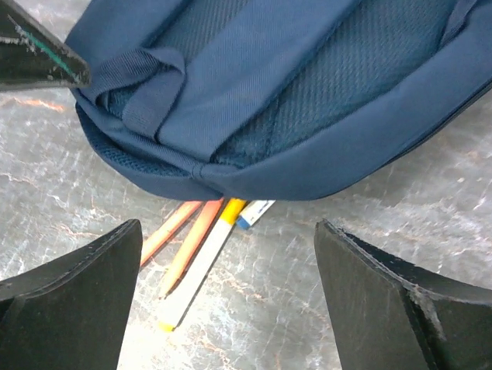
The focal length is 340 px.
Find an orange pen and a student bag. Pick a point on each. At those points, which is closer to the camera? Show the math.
Orange pen: pixel (207, 217), depth ≈ 26.9 cm
Student bag: pixel (254, 99), depth ≈ 17.9 cm
Depths: 17.9 < 26.9
Answer: student bag
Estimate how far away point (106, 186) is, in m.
0.30
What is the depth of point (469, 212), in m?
0.24
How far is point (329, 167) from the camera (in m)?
0.18
